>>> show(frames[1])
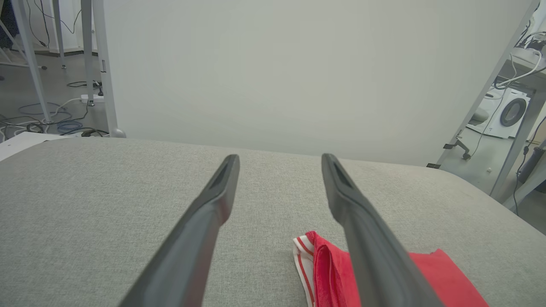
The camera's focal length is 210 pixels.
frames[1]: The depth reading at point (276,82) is 63 centimetres.
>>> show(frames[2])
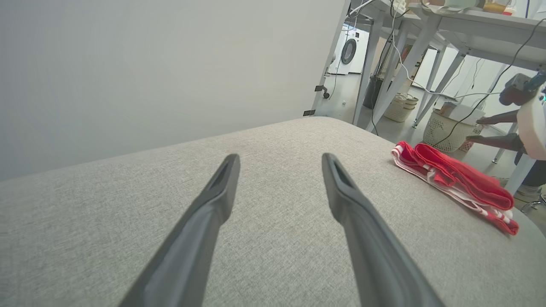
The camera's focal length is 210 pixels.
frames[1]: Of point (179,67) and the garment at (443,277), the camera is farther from point (179,67).
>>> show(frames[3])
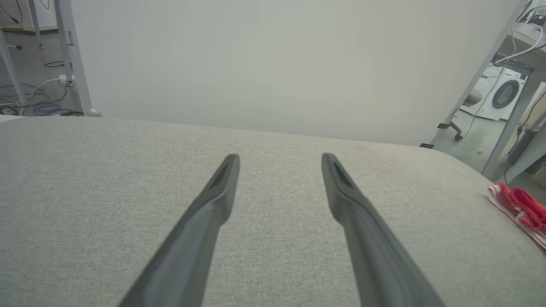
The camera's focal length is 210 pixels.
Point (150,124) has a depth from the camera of 40 centimetres.
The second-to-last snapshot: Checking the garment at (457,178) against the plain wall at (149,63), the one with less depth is the garment.
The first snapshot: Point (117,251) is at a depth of 21 centimetres.
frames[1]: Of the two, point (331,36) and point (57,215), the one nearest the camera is point (57,215).
